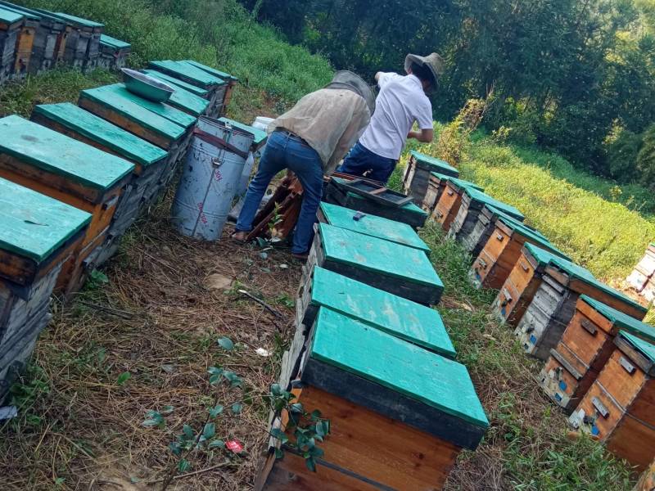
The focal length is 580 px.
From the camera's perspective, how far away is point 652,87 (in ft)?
92.6

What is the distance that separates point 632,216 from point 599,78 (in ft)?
47.7

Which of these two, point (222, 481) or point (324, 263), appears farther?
point (324, 263)

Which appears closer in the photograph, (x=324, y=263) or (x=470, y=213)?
(x=324, y=263)

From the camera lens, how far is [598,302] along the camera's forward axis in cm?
484

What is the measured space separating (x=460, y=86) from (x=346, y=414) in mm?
26067

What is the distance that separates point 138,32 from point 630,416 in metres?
9.35

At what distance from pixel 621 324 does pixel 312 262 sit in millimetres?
2430

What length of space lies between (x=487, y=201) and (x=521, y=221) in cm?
64

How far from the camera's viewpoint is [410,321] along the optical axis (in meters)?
2.96

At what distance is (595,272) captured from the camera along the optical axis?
31.9ft

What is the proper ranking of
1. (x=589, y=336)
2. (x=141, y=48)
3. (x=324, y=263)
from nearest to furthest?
(x=324, y=263), (x=589, y=336), (x=141, y=48)

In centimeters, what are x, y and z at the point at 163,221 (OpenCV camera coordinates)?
(-139, -20, 493)

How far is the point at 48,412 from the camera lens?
2.54 metres

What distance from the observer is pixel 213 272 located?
14.9ft

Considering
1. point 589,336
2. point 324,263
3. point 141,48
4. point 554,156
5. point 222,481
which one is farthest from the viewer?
point 554,156

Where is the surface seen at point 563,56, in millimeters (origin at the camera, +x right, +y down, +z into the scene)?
(11073, -8847, 27406)

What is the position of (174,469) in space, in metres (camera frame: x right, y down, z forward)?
(-0.66, 0.96, 2.51)

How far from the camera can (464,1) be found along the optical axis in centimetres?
2603

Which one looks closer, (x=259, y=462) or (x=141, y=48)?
(x=259, y=462)

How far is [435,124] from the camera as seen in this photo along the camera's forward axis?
18.8 m

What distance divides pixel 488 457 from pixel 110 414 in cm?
227

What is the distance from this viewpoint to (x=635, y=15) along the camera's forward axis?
33938 mm
